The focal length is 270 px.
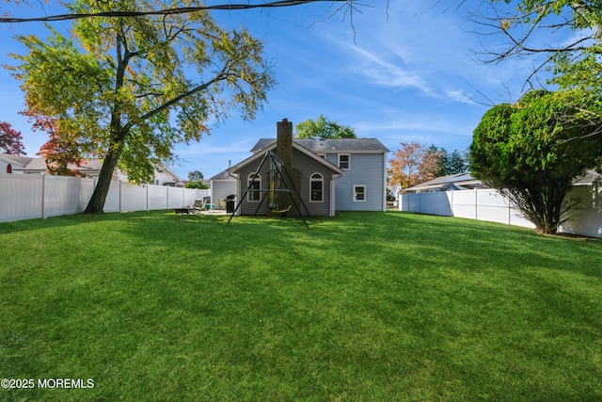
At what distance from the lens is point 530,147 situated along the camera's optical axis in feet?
28.2

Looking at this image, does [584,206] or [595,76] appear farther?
[584,206]

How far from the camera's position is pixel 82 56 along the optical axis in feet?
38.5

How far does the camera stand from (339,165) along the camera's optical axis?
70.4 feet

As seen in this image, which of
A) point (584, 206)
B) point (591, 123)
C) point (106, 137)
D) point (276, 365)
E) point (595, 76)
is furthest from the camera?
point (106, 137)

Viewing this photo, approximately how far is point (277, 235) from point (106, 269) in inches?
152

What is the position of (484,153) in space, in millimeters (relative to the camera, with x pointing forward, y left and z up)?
(10391, -6981, 1785)

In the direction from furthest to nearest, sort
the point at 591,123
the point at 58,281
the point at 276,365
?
the point at 591,123 > the point at 58,281 > the point at 276,365

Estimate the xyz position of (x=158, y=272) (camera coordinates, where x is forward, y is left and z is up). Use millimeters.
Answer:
(4465, 2325, -1166)

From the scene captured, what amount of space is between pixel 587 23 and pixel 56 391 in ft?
30.4

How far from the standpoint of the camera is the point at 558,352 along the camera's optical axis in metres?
2.89

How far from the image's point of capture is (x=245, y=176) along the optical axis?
578 inches

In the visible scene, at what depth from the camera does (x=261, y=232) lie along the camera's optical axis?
788cm

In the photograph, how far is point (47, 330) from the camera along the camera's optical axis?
3.01 metres

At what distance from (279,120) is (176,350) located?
38.1 feet

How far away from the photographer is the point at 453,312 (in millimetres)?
3531

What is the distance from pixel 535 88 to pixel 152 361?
8.13 m

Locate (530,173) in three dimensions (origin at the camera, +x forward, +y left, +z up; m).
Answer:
(9.11, -7.62, 0.91)

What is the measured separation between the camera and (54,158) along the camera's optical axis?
16.5 meters

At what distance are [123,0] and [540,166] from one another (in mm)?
15665

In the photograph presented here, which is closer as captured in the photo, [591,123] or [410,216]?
[591,123]

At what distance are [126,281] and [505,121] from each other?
11.8m

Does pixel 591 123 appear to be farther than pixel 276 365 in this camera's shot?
Yes
